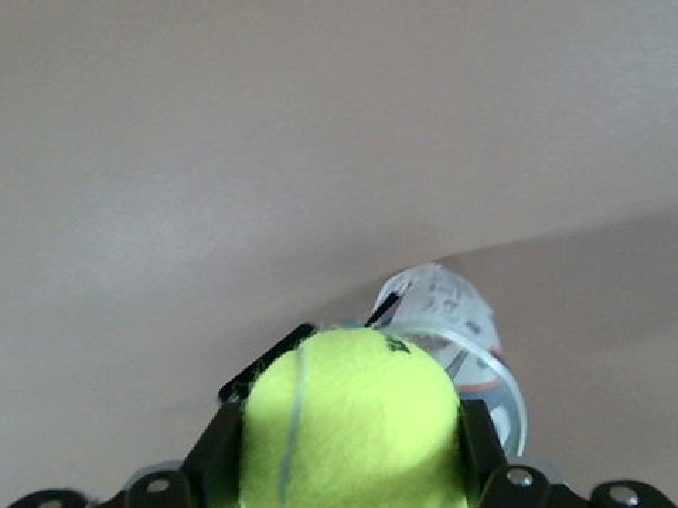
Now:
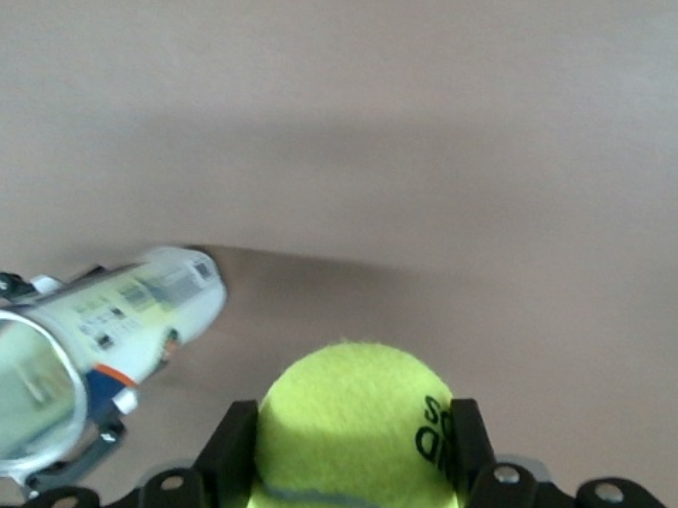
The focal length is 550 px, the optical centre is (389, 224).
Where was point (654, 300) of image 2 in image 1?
out of view
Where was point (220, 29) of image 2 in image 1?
[425, 49]
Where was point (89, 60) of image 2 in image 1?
[291, 131]
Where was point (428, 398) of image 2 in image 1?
moved
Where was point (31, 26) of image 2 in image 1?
[221, 121]
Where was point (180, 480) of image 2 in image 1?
on the gripper
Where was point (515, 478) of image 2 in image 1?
on the gripper
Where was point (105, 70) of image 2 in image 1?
[310, 135]
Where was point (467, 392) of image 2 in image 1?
out of view
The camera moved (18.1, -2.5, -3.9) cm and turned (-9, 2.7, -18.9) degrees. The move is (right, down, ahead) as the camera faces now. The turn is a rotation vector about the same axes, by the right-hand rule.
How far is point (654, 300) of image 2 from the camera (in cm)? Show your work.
In image 1: out of view, so can't triangulate
Estimated depth ≈ 37.4 cm
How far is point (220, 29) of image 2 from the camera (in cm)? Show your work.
In image 1: (425, 49)
Lens distortion: small
With the camera's turn undone = (425, 49) rotated by (9, -2.7, 18.9) degrees = (473, -31)
Parallax in x = 473 - 220 = 253 px
Pixels from centre = 473 - 389 = 84 px
Depth = (focal length * move right - pixels from centre * move ahead) / parallax = (550 * 18.1 - 84 * (-3.9)) / 253 = (9955 - (-327.6)) / 253 = 10282.6 / 253 = 40.6 cm
